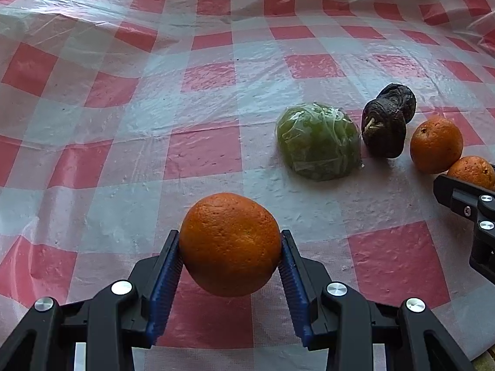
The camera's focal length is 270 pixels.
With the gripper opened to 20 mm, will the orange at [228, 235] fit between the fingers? No
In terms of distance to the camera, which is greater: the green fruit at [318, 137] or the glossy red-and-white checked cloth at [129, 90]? The glossy red-and-white checked cloth is further away.
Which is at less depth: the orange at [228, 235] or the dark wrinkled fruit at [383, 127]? Closer: the orange
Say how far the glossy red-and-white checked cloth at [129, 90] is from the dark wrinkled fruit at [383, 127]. Estimated: 0.259 m.
